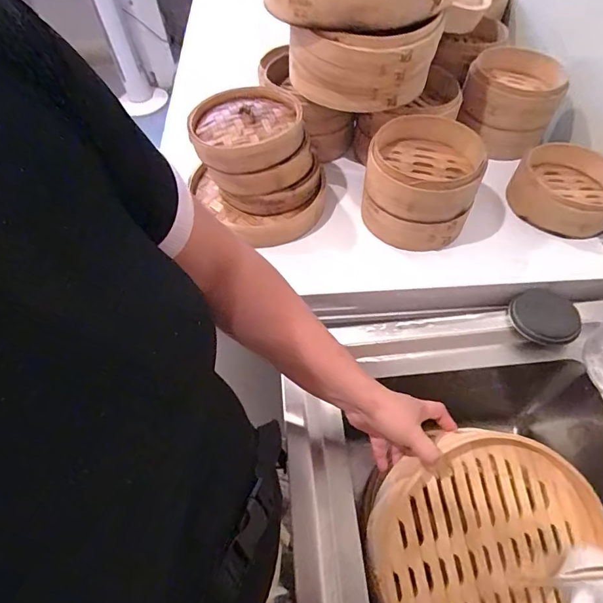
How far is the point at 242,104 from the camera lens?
554 millimetres

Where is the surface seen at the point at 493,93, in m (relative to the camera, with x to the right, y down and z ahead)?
(0.283, -0.306, 0.621)

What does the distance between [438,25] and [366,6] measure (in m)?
0.094

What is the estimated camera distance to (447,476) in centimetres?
43.8

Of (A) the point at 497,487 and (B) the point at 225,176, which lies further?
(B) the point at 225,176

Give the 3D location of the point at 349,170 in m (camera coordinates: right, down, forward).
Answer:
(0.077, -0.214, 0.684)

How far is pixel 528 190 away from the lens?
571 millimetres

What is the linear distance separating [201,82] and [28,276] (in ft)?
4.642

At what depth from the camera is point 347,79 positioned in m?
0.530

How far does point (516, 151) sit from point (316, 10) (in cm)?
39.9

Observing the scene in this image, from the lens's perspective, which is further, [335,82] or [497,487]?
[335,82]

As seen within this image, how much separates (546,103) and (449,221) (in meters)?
0.275

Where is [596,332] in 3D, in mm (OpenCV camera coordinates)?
(362, 38, 518)

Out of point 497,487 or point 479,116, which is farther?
point 479,116

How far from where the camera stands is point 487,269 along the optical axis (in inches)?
21.98

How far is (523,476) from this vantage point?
17.79 inches

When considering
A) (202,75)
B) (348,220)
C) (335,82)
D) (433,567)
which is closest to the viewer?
(433,567)

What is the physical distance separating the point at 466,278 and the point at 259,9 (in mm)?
1218

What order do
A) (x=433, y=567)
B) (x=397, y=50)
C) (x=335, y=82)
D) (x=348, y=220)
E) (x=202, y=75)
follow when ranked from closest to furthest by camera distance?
(x=433, y=567) → (x=397, y=50) → (x=335, y=82) → (x=348, y=220) → (x=202, y=75)

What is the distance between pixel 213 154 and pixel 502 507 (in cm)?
51.3

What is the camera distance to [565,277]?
551 millimetres

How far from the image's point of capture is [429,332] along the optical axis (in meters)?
0.543

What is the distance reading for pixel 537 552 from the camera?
43.8 centimetres
